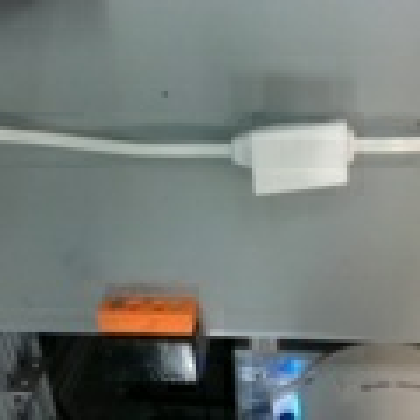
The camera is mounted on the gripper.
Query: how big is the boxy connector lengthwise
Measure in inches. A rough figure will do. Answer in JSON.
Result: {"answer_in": 2}
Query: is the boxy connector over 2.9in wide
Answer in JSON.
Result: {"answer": false}
